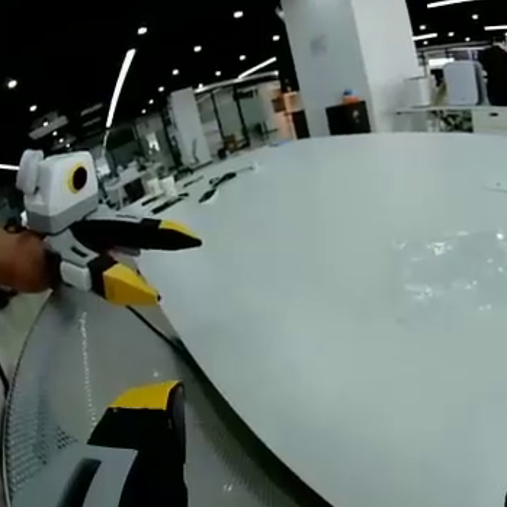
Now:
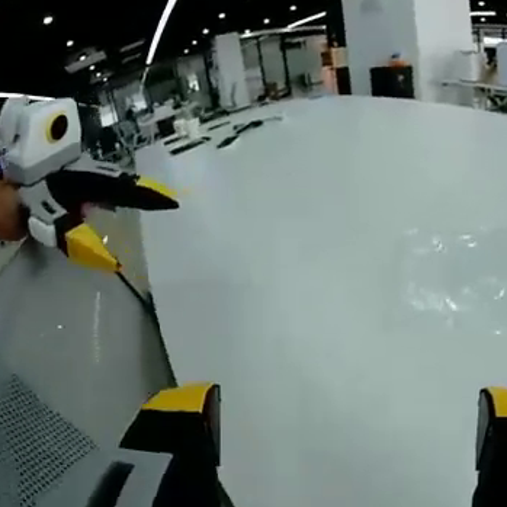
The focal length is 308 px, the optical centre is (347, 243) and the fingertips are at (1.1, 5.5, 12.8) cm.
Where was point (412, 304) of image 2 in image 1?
[409, 305]
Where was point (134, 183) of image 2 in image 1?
[157, 226]
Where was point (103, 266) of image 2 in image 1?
[143, 303]
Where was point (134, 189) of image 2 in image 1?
[158, 232]
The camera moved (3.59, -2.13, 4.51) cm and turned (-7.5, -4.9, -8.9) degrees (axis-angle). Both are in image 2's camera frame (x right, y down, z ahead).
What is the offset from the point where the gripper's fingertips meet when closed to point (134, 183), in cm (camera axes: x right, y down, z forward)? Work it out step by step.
Match in image 1: (157, 226)
Lens distortion: too large to triangulate
Depth ≈ 22.8 cm
Right of the camera ≈ -19.4 cm
Down from the camera ≈ -5.4 cm
Offset = (right, down, depth) − fingertips = (-19.4, -5.4, 22.8) − (1.1, 5.5, 12.8) = (-20.5, -10.9, 10.0) cm
Would the fingertips close on that exact spot? no
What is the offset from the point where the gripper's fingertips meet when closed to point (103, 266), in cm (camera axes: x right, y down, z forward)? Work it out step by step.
Match in image 1: (143, 303)
Lens distortion: too large to triangulate
Depth ≈ 16.7 cm
Right of the camera ≈ -17.2 cm
Down from the camera ≈ 1.7 cm
Offset = (right, down, depth) − fingertips = (-17.2, 1.7, 16.7) − (1.1, 5.5, 12.8) = (-18.3, -3.8, 3.9) cm
Would the fingertips close on that exact spot? no
